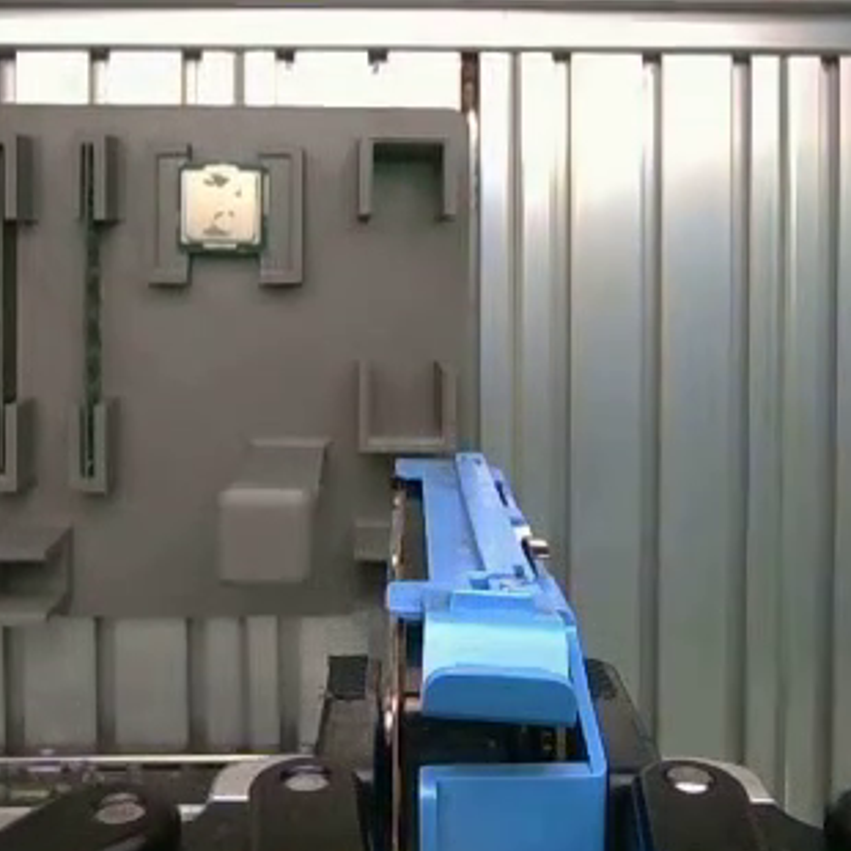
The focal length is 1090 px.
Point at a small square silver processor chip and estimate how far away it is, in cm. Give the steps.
Position in the image: (220, 196)
Edge pixels: (223, 166), (223, 251)
Apparent size = 251 - 166 = 85 px
Actual size: about 3.5 cm
Depth = focal length * actual size / apparent size = 1090 * 3.5 / 85 = 44.9 cm
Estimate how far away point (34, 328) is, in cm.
45.7
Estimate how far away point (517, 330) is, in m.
0.478
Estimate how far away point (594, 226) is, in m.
0.478
